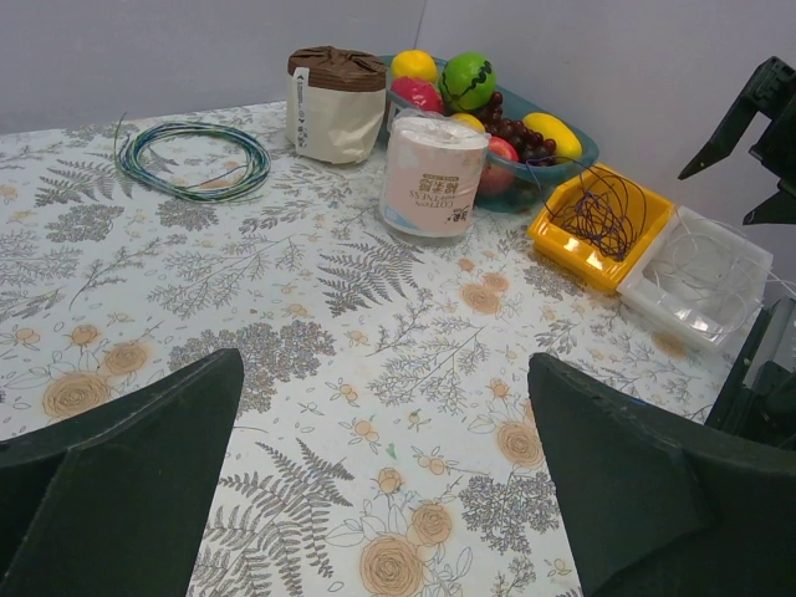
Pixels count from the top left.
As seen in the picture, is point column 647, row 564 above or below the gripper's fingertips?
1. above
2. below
2. below
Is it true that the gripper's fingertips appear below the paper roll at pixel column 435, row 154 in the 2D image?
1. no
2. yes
2. yes
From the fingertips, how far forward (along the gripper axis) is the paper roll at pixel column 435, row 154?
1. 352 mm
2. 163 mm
1. 352 mm
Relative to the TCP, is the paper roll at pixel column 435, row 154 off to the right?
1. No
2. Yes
2. Yes
